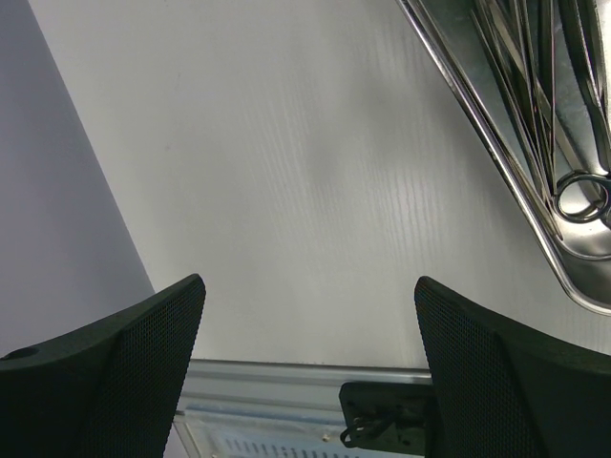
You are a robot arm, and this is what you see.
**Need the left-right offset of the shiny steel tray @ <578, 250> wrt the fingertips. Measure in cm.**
15.3 cm right

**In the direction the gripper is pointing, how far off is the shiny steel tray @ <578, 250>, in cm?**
4.8 cm

